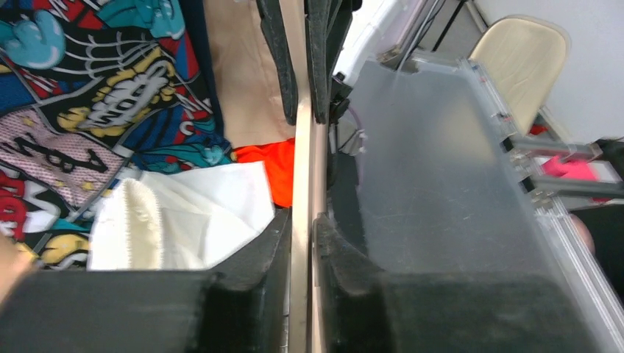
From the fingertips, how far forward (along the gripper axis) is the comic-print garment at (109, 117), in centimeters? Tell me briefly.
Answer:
About 22.7 cm along the axis.
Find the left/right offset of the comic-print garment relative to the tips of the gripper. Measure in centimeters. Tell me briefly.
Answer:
Something like 24.2 cm to the left.
